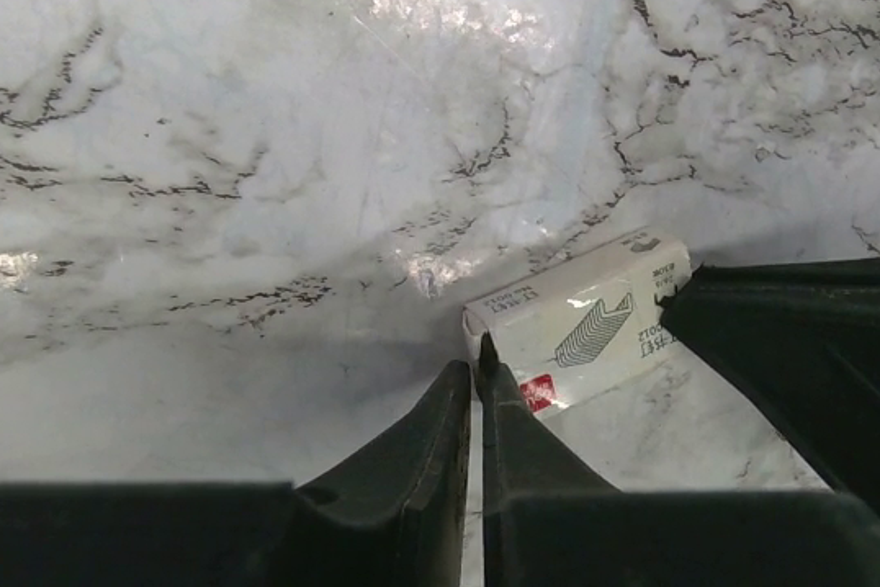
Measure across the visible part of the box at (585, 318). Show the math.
Actual span ~ 3.4 cm
Edges: (562, 264), (615, 385)
Apparent span = sqrt((615 - 562)**2 + (385 - 264)**2) = 132 px
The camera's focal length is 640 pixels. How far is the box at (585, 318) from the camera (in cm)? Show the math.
Depth = focal length * actual span / apparent span = 640 * 3.4 / 132 = 16.5 cm
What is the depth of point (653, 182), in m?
0.17
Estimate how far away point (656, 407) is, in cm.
19.4
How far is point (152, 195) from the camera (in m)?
0.12
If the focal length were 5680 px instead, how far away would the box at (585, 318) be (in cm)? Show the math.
Depth = focal length * actual span / apparent span = 5680 * 3.4 / 132 = 146.3 cm
